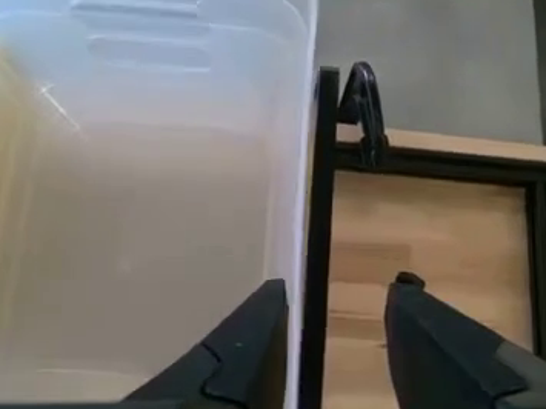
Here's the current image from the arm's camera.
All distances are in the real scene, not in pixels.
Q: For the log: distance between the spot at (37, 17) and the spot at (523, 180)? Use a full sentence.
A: The distance from the spot at (37, 17) to the spot at (523, 180) is 38.1 cm.
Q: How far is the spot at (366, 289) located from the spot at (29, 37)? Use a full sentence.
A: As the crow flies, the spot at (366, 289) to the spot at (29, 37) is 29.9 cm.
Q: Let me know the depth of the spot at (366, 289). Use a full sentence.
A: The distance from the camera to the spot at (366, 289) is 41.0 cm.
